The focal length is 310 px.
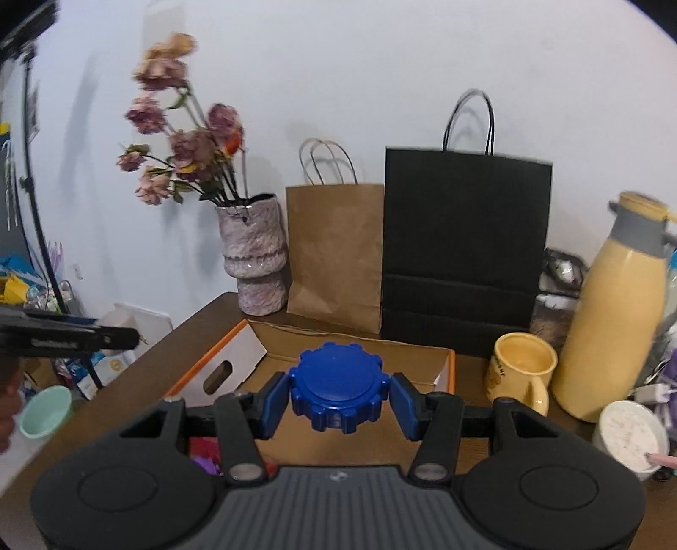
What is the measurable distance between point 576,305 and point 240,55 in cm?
77.8

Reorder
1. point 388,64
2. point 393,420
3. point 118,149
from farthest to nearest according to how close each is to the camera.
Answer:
1. point 118,149
2. point 388,64
3. point 393,420

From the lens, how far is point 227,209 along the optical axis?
534 millimetres

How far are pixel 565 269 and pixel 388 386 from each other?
17.58 inches

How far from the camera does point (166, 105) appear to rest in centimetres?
60.7

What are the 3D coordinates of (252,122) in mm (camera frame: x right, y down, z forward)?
(-184, -383, 564)

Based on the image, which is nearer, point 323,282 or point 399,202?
point 399,202

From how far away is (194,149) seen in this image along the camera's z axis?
1.358ft

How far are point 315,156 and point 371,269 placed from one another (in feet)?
0.809

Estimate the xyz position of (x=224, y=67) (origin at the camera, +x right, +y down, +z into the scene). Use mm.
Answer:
(-258, -527, 516)

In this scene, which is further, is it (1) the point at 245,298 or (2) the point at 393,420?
(1) the point at 245,298

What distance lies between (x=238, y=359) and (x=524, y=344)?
1.426ft

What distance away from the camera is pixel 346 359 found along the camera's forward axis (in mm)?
148

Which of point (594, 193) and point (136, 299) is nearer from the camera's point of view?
point (594, 193)

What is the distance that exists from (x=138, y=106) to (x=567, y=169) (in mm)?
716

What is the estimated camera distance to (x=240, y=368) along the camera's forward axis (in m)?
0.464

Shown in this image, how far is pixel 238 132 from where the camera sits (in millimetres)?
372

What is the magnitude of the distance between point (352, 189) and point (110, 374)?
4.782 feet

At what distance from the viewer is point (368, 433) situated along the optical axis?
37.4 cm

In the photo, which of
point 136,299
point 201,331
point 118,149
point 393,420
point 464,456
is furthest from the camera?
point 136,299

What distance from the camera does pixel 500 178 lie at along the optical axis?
0.371m

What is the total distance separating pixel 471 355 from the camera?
50.0 centimetres

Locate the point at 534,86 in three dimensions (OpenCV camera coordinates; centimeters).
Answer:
(32.2, -36.2, 35.2)
